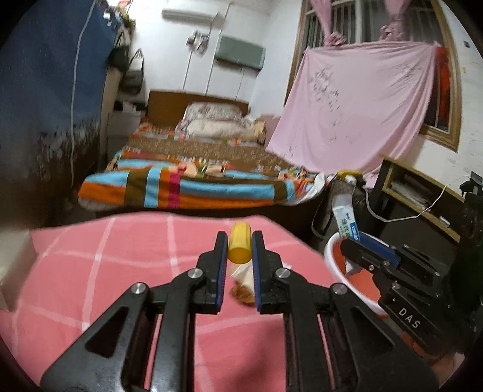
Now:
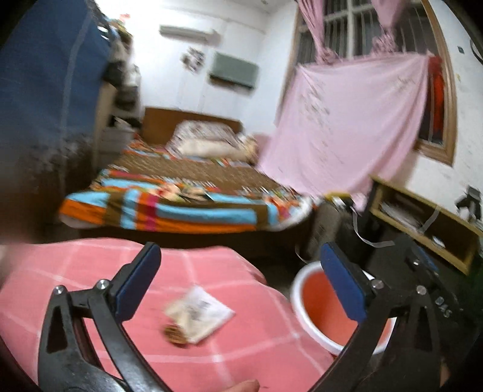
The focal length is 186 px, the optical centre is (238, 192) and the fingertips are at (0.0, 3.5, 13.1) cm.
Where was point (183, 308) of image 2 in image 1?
[248, 268]
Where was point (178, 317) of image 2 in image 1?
[243, 277]
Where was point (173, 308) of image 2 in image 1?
[238, 270]
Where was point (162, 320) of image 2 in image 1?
[230, 284]
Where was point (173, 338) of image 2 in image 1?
[242, 298]
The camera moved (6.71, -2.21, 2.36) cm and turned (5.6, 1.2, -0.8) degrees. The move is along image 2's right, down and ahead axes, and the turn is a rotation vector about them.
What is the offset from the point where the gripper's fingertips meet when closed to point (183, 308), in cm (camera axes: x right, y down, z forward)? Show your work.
In image 1: (248, 268)
Lens distortion: too large to triangulate
Estimated depth ≈ 17.7 cm
Right of the camera ≈ -6.3 cm
Down from the camera ≈ 13.3 cm
Offset = (right, down, depth) − fingertips = (-6.3, 13.3, 17.7) − (0.0, 3.5, 13.1) = (-6.3, 9.8, 4.6) cm
Between the fingers? no
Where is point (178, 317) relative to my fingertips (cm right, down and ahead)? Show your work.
In image 1: (243, 277)
Lens distortion: too large to triangulate
Estimated depth ≈ 16.5 cm
Right of the camera ≈ -6.7 cm
Down from the camera ≈ 14.1 cm
Offset = (right, down, depth) − fingertips = (-6.7, 14.1, 16.5) − (0.0, 3.5, 13.1) = (-6.7, 10.6, 3.4) cm
Between the fingers? no
